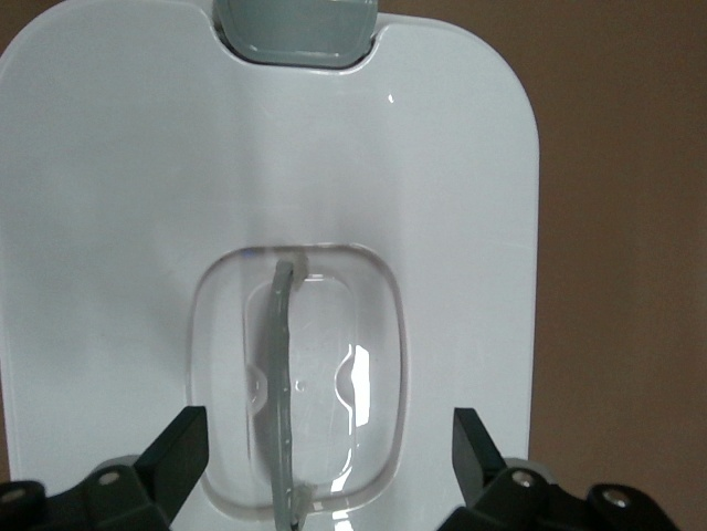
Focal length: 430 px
1. To give the handle bar at (276, 375) more sideways clearance from the lid at (144, 200), which way should the handle bar at (276, 375) be slid in the image, left or right?
right
2. If the image is turned a quarter turn counterclockwise, does the handle bar at (276, 375) end up higher or lower than the lid at (144, 200)?
higher
3. If the screen darkens row by row starting at the top, which of the lid at (144, 200) or the handle bar at (276, 375) goes dark first?
the lid
